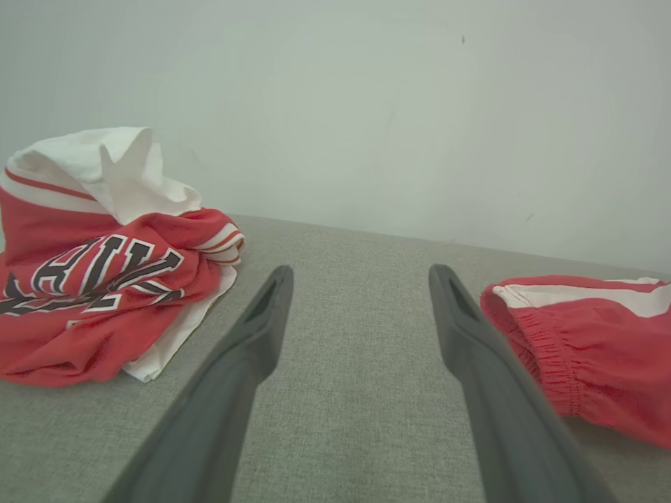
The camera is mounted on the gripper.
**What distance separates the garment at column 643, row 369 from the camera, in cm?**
17.9 cm

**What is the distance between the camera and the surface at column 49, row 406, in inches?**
7.8 in

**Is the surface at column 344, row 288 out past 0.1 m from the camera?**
Yes

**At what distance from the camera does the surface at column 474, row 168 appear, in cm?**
54.3 cm

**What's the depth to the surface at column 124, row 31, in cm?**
52.4 cm

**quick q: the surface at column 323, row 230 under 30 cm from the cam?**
No

